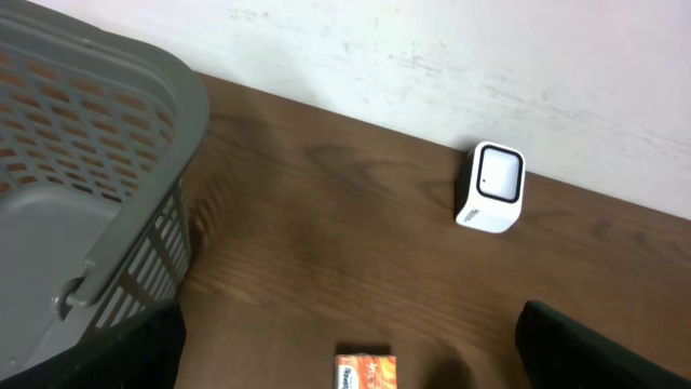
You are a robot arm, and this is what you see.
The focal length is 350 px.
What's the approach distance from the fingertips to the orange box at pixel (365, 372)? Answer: 20.2cm.
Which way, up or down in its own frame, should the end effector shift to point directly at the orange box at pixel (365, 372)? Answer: Down.
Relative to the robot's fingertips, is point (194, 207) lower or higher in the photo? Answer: Higher.
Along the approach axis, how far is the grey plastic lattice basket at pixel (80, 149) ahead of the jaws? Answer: 27.4cm.
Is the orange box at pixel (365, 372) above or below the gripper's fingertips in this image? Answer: Below.
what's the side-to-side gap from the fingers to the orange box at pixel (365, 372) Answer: 2.0cm to the right.
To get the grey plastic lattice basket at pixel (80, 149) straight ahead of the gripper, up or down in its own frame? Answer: Down.
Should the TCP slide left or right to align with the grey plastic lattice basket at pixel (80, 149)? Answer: Left.
